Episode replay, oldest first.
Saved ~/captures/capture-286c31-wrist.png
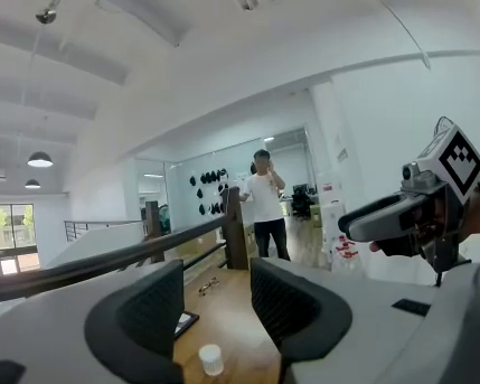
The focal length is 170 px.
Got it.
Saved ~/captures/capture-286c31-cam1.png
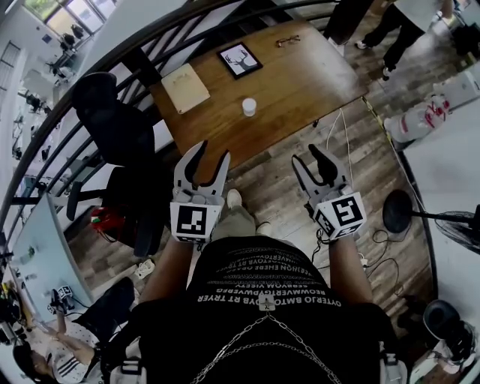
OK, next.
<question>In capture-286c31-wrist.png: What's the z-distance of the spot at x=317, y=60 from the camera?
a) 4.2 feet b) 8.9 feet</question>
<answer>a) 4.2 feet</answer>
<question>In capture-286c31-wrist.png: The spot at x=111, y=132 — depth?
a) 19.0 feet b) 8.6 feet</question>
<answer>b) 8.6 feet</answer>
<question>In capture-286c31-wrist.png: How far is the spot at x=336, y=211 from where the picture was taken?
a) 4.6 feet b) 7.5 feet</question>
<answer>b) 7.5 feet</answer>
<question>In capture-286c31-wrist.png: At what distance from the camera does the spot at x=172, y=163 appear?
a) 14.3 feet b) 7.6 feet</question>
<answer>a) 14.3 feet</answer>
